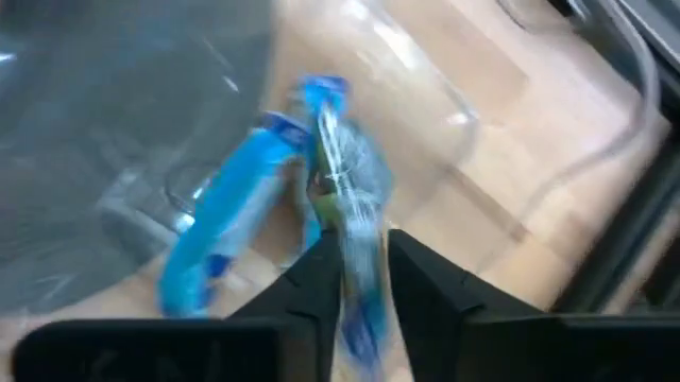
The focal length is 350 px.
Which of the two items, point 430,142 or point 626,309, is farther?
point 626,309

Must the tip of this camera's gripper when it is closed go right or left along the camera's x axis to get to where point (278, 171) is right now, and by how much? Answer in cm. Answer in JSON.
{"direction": "left", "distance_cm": 4.4}

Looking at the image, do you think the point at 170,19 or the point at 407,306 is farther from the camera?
the point at 170,19

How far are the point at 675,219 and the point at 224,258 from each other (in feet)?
1.086

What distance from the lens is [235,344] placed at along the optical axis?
1.35 inches

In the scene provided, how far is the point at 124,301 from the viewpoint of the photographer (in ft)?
0.678

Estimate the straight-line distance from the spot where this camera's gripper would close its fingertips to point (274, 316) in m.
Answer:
0.055

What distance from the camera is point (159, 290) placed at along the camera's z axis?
0.187 metres

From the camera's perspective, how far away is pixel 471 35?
24.0 cm

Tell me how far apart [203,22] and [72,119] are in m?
0.096

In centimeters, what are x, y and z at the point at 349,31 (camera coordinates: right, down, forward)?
(0.7, -10.5, 22.6)

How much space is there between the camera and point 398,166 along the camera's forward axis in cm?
23.2

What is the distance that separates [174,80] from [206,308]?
0.448 feet

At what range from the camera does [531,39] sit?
248mm

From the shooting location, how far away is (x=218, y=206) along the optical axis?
187 mm

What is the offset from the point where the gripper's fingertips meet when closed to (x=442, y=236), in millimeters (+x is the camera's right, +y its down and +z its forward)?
(61, 12, 129)

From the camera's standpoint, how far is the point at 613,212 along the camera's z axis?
260 millimetres

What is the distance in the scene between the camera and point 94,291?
20.4 cm

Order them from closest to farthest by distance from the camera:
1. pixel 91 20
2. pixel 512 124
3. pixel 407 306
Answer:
pixel 407 306, pixel 91 20, pixel 512 124

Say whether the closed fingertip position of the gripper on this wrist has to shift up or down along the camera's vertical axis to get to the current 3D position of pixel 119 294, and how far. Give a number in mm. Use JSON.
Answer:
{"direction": "down", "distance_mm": 44}

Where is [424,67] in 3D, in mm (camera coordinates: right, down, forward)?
(58, -85, 235)

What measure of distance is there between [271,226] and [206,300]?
5.7cm

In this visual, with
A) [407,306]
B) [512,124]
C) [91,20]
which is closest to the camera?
[407,306]

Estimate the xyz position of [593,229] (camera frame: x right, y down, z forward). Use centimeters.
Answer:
(19.2, 2.9, 25.8)

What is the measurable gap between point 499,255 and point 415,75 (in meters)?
0.139

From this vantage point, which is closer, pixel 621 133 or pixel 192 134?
pixel 192 134

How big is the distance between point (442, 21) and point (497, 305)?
0.227 metres
